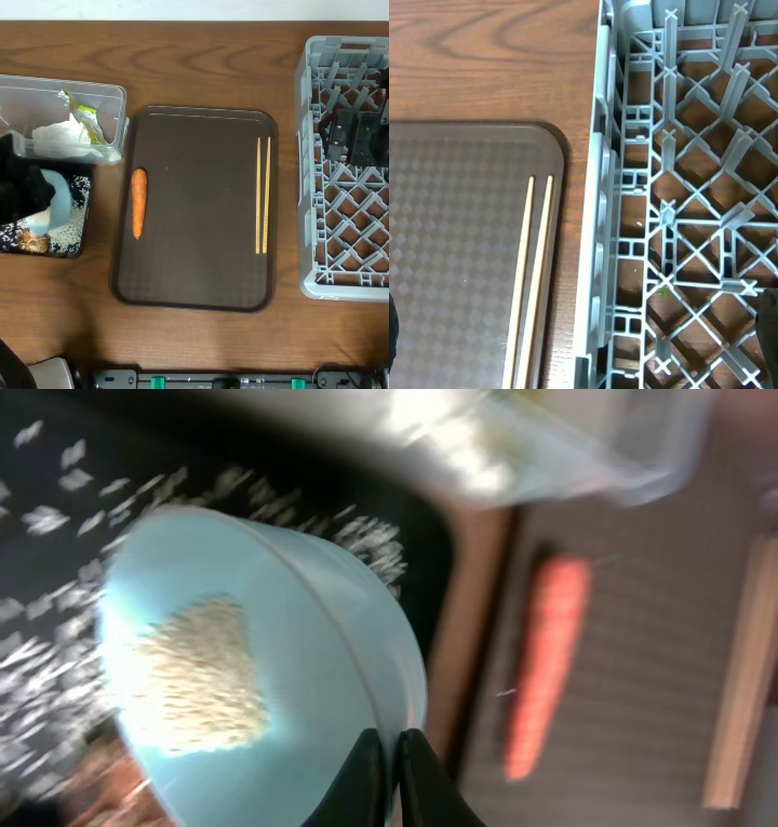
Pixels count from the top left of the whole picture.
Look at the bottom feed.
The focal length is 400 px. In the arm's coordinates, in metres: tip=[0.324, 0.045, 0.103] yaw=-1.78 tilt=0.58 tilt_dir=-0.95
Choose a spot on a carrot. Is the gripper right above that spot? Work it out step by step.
Carrot: pixel (548, 669)
Where the gripper would land: (299, 667)
Gap right in the picture ≈ 0.136 m
Gap up in the picture ≈ -0.006 m
Picture right, in the arm's axes = (cos(yaw), sin(yaw)) = (cos(-1.78), sin(-1.78)) = (-0.208, -0.978)
Picture up, in the arm's axes = (-sin(yaw), cos(yaw)) = (0.978, -0.208)
Move = gap right * picture right + gap up * picture up = 0.136 * (-0.208, -0.978) + (-0.006) * (0.978, -0.208) = (-0.034, -0.132) m
New position = tip + move = (0.324, 0.045) + (-0.034, -0.132) = (0.290, -0.087) m
Length of the move = sqrt((-0.034)^2 + (-0.132)^2) = 0.136 m
Lined up (within 0.02 m)? 0.136 >= 0.02, so no
